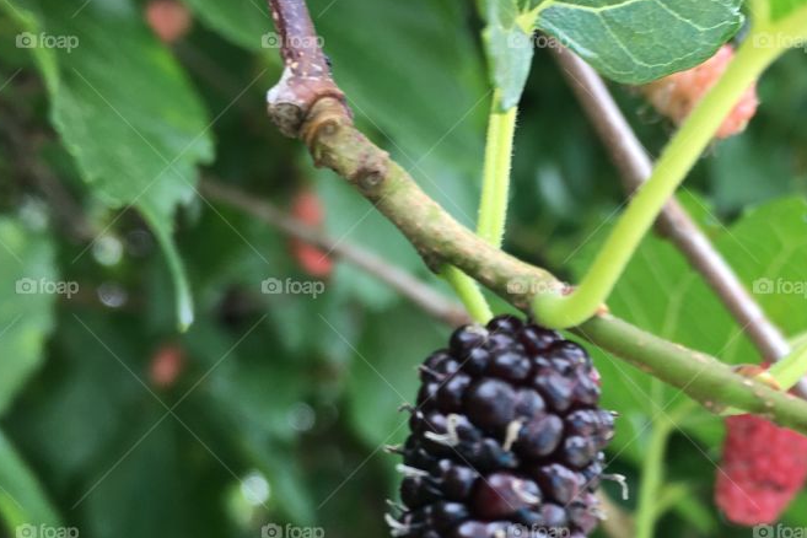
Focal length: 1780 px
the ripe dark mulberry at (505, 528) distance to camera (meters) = 0.113
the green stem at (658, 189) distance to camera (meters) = 0.103
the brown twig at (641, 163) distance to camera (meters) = 0.142
